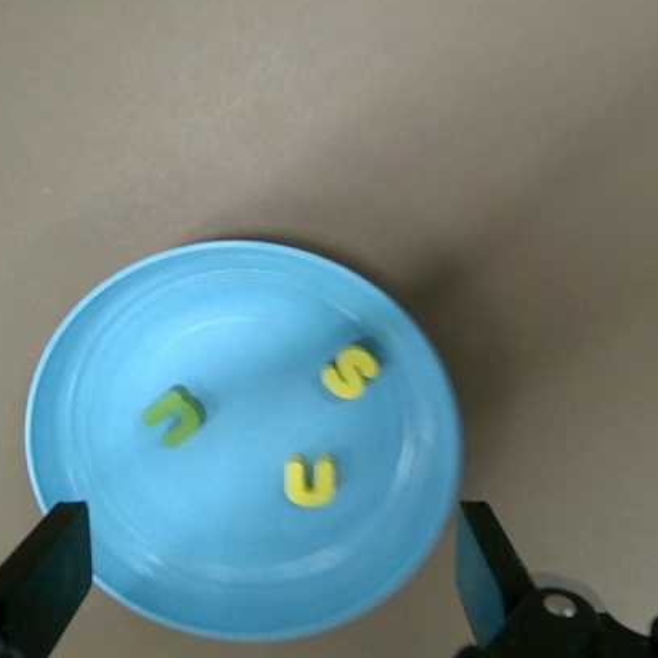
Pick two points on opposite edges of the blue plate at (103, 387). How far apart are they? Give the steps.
Physical size ≈ 19.7 cm
Edge pixels: (121, 271), (370, 608)
Size in the image = √((370 − 121)² + (608 − 271)²) = 419 px
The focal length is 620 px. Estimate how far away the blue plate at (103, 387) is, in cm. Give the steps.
Depth = focal length × physical size / size in the image = 620 × 19.7 / 419 = 29.2 cm
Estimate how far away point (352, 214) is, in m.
0.28
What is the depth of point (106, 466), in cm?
30.2
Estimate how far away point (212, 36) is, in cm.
26.8
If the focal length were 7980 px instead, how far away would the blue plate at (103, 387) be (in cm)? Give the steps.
Depth = focal length × physical size / size in the image = 7980 × 19.7 / 419 = 375.2 cm
